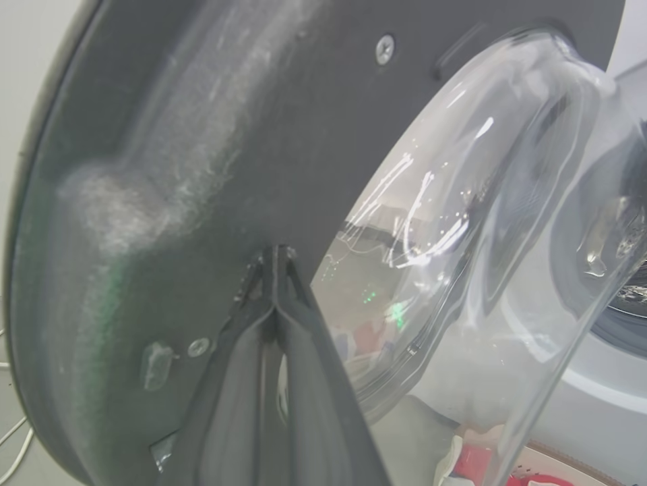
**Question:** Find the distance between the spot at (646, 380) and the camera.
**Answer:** Approximately 480 millimeters

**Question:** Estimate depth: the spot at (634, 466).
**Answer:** Approximately 528 millimeters

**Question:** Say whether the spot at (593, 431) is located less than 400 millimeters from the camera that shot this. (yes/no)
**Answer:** No

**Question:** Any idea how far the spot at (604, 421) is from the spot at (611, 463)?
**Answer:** Approximately 95 millimeters

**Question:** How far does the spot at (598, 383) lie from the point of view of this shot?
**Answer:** Approximately 508 millimeters

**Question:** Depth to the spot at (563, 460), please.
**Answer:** Approximately 506 millimeters

